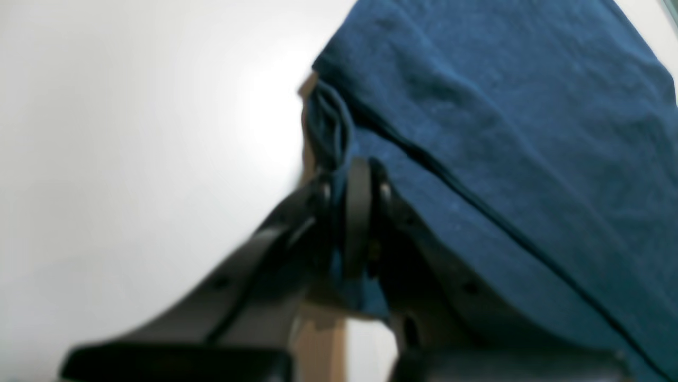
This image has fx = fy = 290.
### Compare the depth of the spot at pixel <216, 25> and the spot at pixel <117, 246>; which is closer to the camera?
The closer one is the spot at pixel <117, 246>.

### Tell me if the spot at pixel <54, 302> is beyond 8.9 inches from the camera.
nope

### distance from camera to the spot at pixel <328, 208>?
About 3.9 inches.

